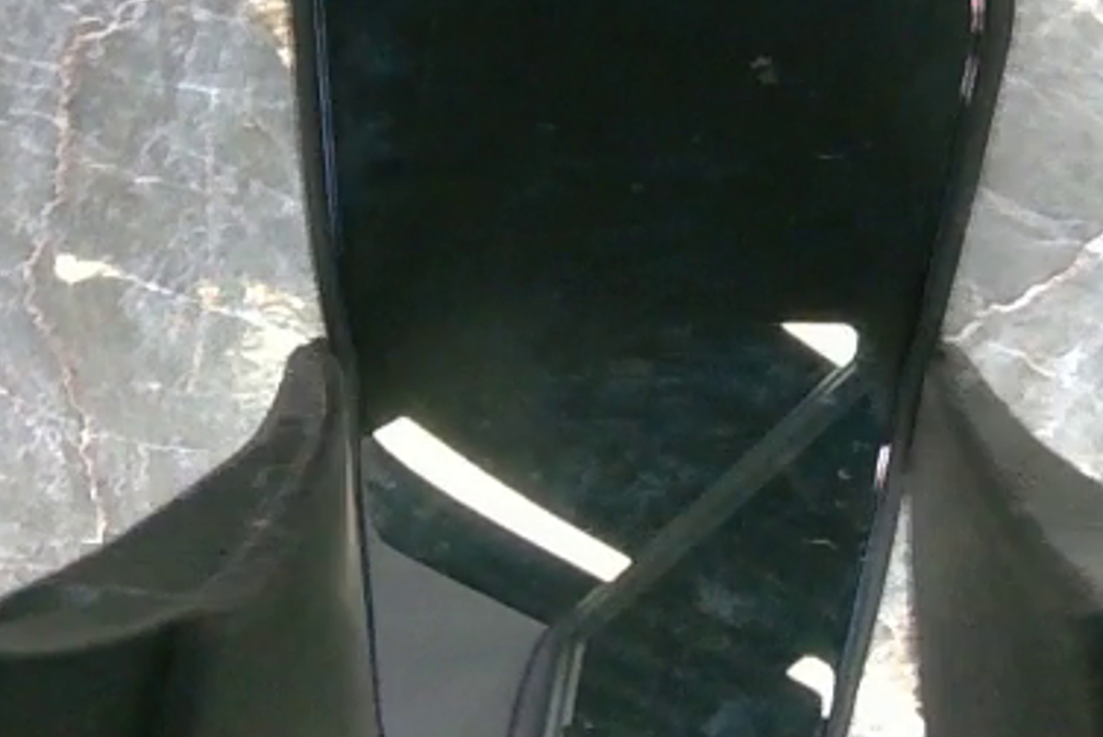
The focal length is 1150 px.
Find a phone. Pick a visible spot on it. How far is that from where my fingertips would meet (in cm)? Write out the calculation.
Where the fingertips would meet: pixel (669, 369), depth ~ 14.9 cm
Phone: pixel (646, 101), depth ~ 12.9 cm
Forward = object depth - fingertip depth = 12.9 - 14.9 = -2.0 cm
Right of the fingertips ~ -0.2 cm
Down from the fingertips ~ -3.3 cm
Straight-line distance = sqrt(forward**2 + right**2 + down**2) = sqrt((-2.0)**2 + (-0.2)**2 + (-3.3)**2) = 3.9 cm
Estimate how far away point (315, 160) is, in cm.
13.4
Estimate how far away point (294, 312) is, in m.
0.153
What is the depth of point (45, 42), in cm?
13.6
